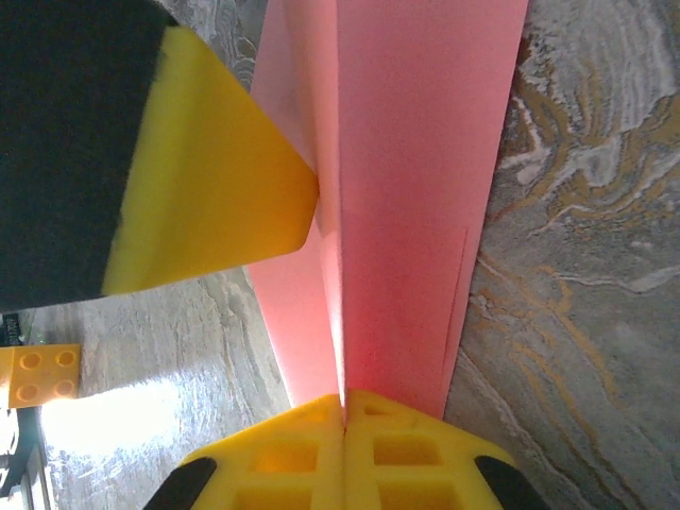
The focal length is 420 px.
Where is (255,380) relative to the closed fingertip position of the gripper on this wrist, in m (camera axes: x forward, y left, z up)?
(0.036, 0.028, -0.004)

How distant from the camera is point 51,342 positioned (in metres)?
0.279

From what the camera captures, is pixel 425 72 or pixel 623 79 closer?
pixel 623 79

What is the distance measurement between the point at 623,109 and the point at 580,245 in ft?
0.080

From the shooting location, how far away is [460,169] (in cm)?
8.8

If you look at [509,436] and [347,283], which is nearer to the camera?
[509,436]

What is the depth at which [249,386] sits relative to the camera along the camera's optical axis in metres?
0.131

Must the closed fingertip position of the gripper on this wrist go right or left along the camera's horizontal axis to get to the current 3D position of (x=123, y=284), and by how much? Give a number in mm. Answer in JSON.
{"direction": "left", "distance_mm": 29}

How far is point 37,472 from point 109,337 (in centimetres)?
14.1

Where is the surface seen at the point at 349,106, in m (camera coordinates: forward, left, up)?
(0.107, -0.002, 0.038)

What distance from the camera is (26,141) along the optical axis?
1.82 inches

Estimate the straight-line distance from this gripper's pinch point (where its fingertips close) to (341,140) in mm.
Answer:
66

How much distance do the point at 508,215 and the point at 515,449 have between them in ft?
0.146

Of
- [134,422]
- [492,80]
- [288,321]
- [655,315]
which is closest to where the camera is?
[655,315]

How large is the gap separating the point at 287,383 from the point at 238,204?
2.74 inches

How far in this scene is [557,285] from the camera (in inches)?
2.94

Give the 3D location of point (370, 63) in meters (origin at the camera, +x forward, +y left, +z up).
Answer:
(0.104, -0.007, 0.048)

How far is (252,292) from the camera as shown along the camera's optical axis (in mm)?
135

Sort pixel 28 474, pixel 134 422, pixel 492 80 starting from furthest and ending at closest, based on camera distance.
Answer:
pixel 28 474
pixel 134 422
pixel 492 80

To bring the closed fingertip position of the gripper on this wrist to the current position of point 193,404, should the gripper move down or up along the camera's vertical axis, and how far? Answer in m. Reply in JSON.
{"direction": "down", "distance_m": 0.019}

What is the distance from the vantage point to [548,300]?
0.247ft

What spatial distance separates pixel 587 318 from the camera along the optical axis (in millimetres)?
71

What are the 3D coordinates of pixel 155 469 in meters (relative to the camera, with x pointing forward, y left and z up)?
(0.166, 0.075, -0.086)

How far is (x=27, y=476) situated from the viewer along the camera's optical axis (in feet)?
0.936

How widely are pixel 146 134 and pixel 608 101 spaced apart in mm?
75

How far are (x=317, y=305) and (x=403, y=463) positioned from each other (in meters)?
0.049

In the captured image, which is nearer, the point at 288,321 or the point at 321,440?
the point at 321,440
